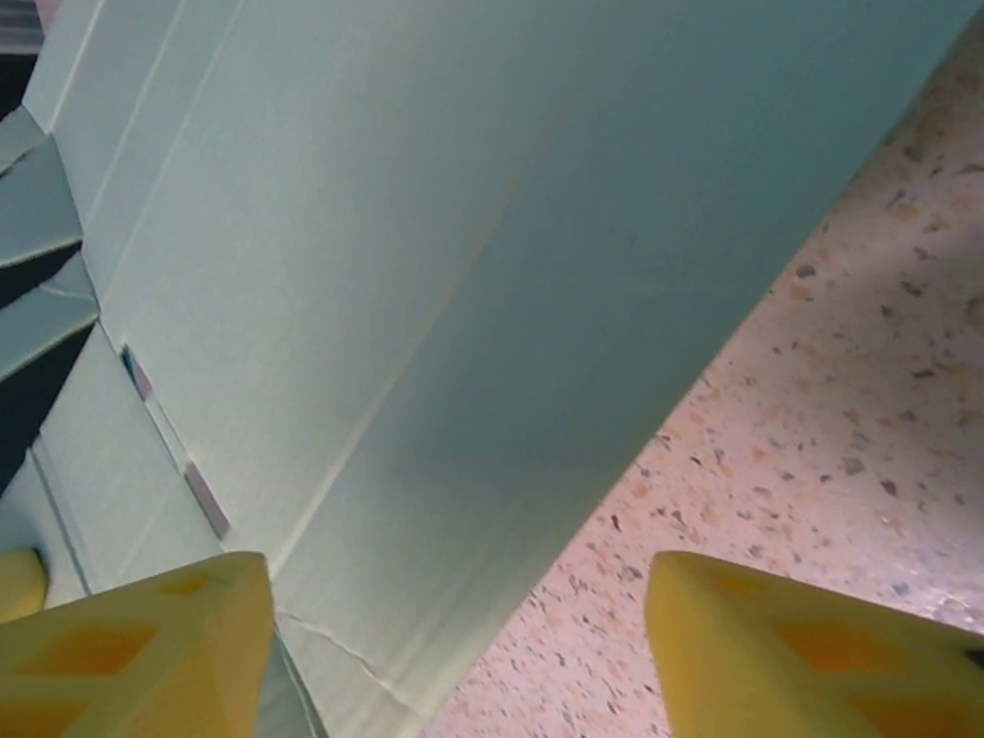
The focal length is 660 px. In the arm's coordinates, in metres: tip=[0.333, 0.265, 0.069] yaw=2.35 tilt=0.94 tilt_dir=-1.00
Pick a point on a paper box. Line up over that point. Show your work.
Paper box: pixel (429, 207)
Where the gripper would land: (510, 559)
Gap right in the image ≈ -0.033 m
Gap up in the image ≈ 0.049 m
Image right, in the arm's axes = (cos(yaw), sin(yaw)) = (cos(2.35), sin(2.35)) = (-0.703, 0.711)
Image up, in the arm's axes = (-sin(yaw), cos(yaw)) = (-0.711, -0.703)
Move = gap right × image right + gap up × image up = -0.033 × (-0.703, 0.711) + 0.049 × (-0.711, -0.703) = (-0.012, -0.058) m
Target = tip + move = (0.333, 0.265) + (-0.012, -0.058) = (0.321, 0.207) m
Distance to move = √((-0.012)² + (-0.058)²) = 0.059 m
Lined up before the move (within 0.02 m)? 0.059 ≥ 0.02, so no
